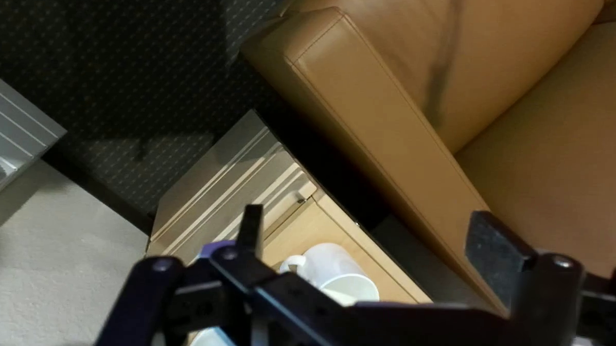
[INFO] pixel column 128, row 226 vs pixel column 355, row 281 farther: Pixel column 128, row 226
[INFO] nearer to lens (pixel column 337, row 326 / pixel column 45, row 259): Pixel column 337, row 326
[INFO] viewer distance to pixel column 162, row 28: 1037 millimeters
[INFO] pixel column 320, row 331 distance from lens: 79 millimeters
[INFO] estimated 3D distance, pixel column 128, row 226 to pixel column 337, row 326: 1149 millimeters
